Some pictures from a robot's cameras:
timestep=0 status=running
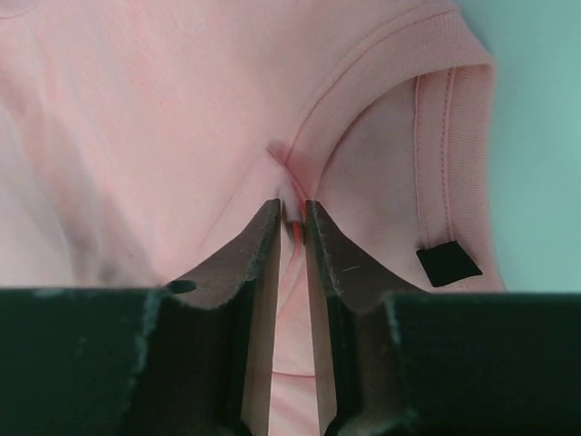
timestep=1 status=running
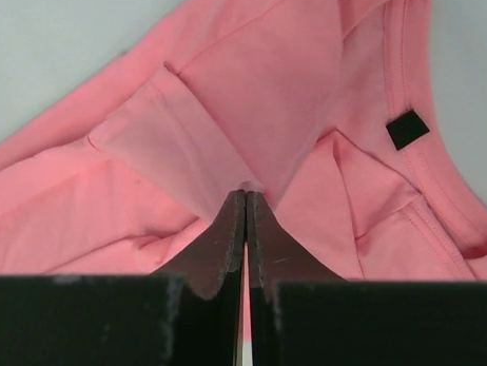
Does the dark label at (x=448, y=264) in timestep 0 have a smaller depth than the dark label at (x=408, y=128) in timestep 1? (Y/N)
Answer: Y
